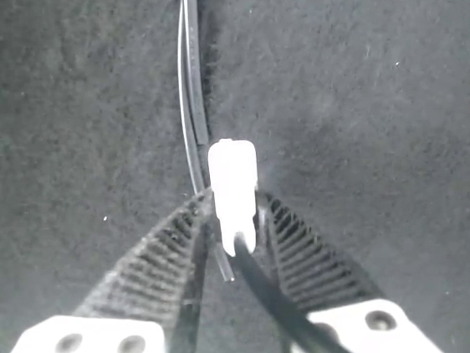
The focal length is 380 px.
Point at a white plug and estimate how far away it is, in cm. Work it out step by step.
Location: (231, 158)
Opposite edges: (214, 198), (254, 196)
Apparent span = √((254 - 214)² + (198 - 196)²) = 40 px
Actual span ≈ 1.3 cm
Distance = focal length · actual span / apparent span = 380 · 1.3 / 40 = 12.3 cm
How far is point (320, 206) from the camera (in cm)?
15.9
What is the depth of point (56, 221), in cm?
15.5
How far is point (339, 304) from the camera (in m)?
0.08
